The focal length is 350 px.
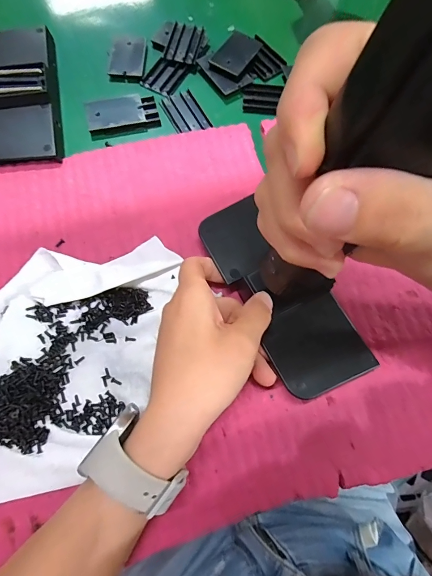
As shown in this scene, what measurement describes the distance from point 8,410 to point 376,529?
0.383m

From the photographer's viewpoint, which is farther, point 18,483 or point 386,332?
point 386,332

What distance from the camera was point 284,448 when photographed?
9.92 inches

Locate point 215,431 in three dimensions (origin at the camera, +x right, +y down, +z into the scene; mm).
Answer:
(-1, 104, 253)

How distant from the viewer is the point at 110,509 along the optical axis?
18.2cm

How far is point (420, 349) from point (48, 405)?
28.5 cm

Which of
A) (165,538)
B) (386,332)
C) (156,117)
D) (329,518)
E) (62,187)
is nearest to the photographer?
(165,538)

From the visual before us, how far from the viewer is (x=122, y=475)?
0.594 feet

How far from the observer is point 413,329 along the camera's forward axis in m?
0.285

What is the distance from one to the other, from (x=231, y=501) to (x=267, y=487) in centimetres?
2.6

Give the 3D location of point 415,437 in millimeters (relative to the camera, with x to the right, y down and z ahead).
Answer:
(144, 108, 257)

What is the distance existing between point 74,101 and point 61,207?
0.125 meters

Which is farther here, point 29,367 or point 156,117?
point 156,117

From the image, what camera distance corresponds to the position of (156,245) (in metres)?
0.294

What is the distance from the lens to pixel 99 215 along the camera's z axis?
0.303 m

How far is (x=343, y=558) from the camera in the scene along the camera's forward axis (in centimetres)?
35.7

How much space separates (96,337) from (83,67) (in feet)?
0.953

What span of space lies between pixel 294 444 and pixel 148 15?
0.459 m

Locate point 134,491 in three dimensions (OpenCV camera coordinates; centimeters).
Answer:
(-4.3, 10.6, 18.2)

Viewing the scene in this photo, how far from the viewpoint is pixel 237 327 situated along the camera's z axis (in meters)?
0.210

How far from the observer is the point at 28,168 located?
1.031 feet

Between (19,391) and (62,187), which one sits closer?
(19,391)

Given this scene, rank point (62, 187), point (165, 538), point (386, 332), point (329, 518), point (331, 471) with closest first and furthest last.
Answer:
point (165, 538)
point (331, 471)
point (386, 332)
point (62, 187)
point (329, 518)
